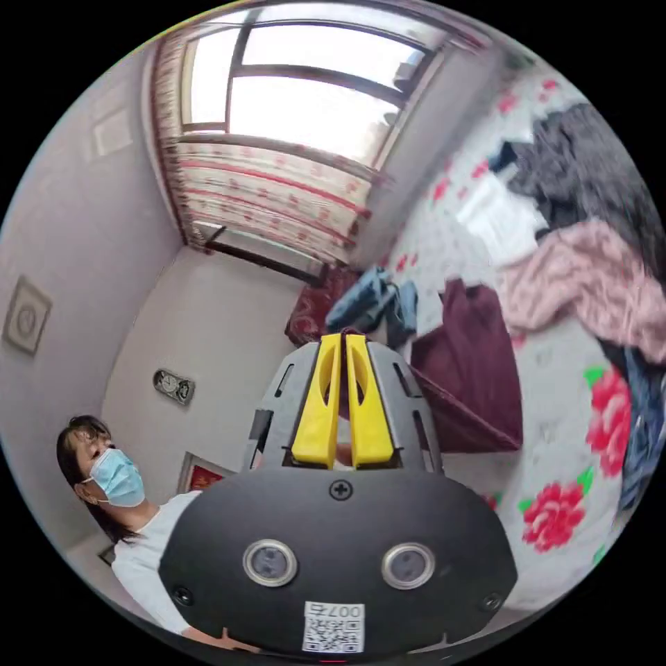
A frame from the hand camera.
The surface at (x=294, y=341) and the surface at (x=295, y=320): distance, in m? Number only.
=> 0.37
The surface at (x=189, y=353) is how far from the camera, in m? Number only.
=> 2.02
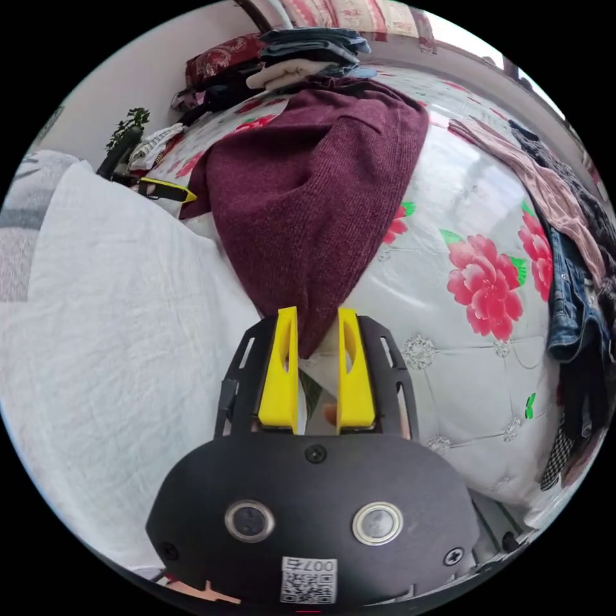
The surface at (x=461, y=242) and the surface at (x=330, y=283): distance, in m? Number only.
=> 0.17
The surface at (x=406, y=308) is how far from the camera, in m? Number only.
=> 0.16
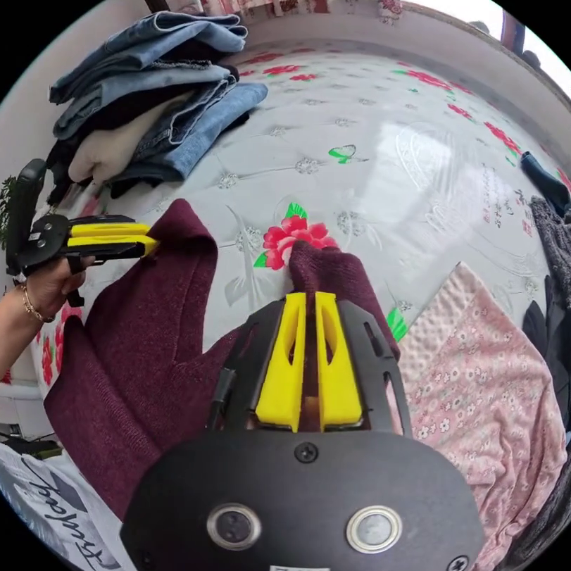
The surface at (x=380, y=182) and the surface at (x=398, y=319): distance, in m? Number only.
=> 0.18
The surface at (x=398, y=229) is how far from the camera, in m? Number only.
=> 0.20
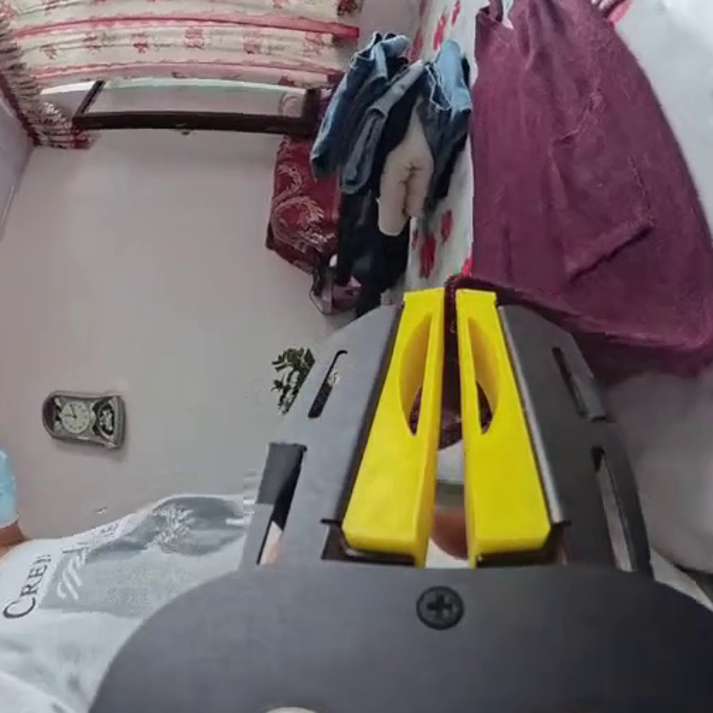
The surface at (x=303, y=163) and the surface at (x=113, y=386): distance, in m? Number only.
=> 1.73
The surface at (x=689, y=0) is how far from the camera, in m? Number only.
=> 0.17
